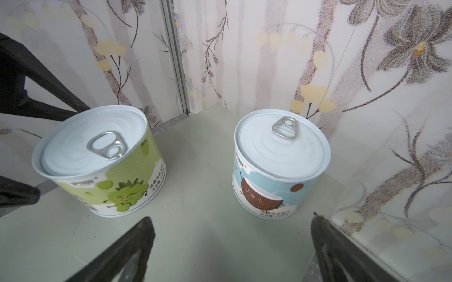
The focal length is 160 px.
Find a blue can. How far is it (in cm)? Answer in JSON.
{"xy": [283, 153], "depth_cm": 12.3}
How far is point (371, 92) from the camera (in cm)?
31.1
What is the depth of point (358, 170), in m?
0.393
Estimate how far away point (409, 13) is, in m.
0.239
